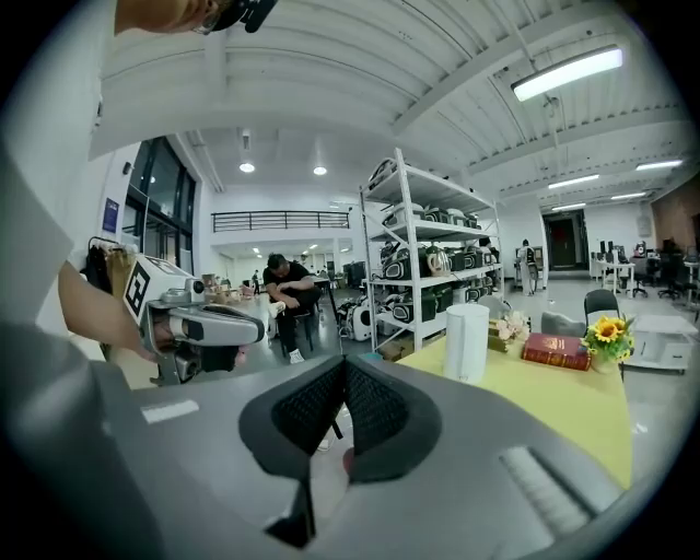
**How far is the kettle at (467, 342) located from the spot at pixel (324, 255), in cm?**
777.7

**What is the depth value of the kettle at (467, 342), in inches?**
14.5

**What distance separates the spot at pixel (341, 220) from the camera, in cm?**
763.2

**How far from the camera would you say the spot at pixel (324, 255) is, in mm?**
7924

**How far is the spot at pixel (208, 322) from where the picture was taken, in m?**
0.134

